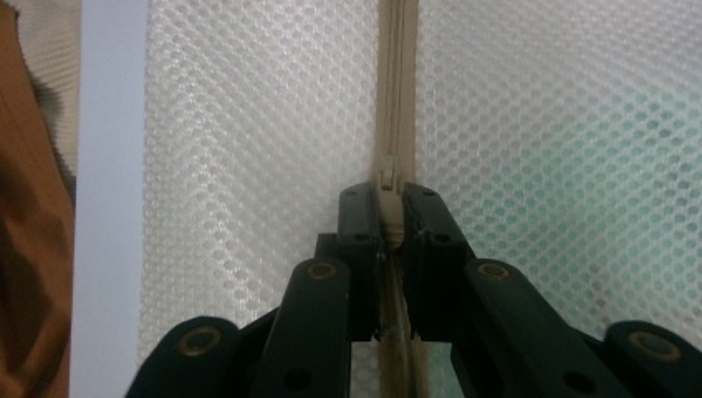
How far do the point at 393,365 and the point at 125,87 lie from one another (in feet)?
0.396

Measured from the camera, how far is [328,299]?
2.41 inches

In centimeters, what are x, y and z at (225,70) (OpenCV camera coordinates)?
(-4.1, -4.2, 11.8)

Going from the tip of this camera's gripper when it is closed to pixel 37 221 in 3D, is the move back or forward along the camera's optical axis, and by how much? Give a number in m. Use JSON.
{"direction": "forward", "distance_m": 0.075}

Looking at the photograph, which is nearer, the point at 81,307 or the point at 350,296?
the point at 350,296

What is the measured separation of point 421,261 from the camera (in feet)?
0.239

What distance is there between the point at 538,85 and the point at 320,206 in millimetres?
83

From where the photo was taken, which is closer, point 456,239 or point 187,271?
point 456,239

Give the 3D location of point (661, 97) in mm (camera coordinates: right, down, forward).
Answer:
(102, -33, 117)

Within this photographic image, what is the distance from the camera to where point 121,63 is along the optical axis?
119mm

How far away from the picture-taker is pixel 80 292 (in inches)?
4.67

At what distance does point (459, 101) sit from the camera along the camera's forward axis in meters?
0.118

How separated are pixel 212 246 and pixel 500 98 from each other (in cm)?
10.6

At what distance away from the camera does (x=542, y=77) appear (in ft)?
0.392

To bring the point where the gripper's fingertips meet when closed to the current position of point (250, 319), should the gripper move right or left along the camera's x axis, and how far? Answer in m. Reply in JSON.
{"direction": "left", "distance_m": 0.037}

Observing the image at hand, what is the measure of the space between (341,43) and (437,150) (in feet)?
0.162

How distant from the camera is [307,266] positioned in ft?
0.232

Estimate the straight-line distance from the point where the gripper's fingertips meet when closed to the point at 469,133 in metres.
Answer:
0.041

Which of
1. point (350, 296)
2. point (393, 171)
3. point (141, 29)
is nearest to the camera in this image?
point (350, 296)

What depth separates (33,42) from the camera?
17.9 centimetres

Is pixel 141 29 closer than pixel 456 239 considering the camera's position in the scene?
No

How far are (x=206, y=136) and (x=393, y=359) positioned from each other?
0.087 metres

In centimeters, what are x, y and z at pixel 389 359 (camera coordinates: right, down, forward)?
(1.0, 4.2, 9.3)

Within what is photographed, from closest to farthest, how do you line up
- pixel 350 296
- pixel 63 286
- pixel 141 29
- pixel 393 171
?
pixel 350 296 → pixel 393 171 → pixel 141 29 → pixel 63 286

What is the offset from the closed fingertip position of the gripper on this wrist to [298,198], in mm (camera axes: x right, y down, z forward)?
(-26, -7, 5)

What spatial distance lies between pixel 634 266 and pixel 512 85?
71 millimetres

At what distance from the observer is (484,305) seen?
6.1 cm
